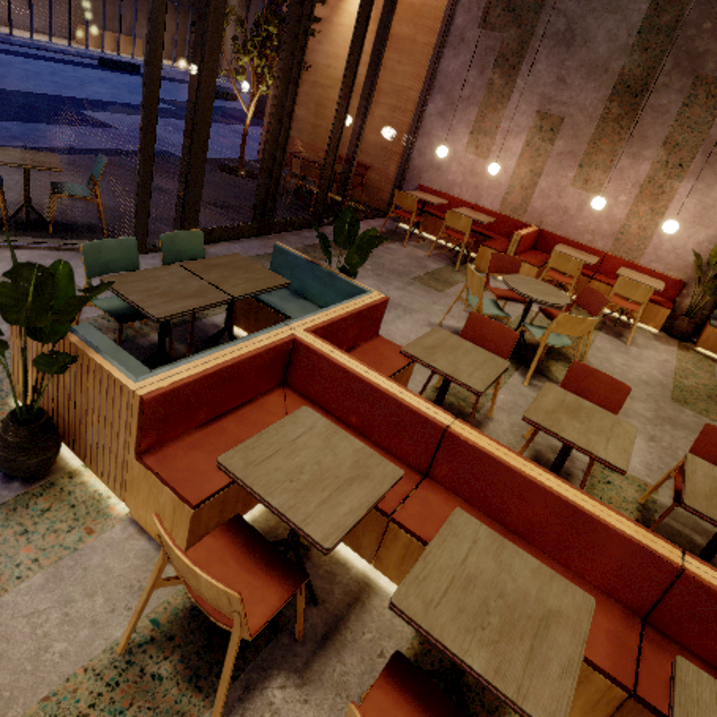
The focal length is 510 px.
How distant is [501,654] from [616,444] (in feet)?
6.13

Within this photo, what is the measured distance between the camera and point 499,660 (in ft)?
6.05

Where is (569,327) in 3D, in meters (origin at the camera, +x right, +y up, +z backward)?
(2.10, 0.33, -5.12)

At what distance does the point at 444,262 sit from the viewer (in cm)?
837

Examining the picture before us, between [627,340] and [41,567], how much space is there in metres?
7.41

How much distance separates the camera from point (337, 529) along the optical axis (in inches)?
83.3

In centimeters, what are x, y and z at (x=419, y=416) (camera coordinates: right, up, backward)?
(34, -31, -295)

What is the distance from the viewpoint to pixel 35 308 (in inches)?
88.7

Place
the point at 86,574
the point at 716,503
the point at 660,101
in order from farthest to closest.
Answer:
the point at 660,101 > the point at 716,503 > the point at 86,574

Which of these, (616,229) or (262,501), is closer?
(262,501)

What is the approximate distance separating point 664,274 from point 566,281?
1.87m

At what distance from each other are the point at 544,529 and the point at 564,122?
7.68m

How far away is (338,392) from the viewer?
126 inches

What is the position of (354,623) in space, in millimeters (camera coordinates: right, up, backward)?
(-24, -1307, -2661)

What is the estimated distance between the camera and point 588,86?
7.85 metres

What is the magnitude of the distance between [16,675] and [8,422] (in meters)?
1.18

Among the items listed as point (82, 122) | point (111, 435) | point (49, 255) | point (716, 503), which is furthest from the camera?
point (82, 122)

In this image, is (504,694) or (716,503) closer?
(504,694)

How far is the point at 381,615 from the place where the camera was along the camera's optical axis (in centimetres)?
274

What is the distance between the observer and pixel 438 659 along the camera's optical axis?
2.63 metres

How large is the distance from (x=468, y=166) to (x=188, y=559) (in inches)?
356

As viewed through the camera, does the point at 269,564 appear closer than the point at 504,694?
No

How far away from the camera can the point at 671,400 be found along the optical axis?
6.00m
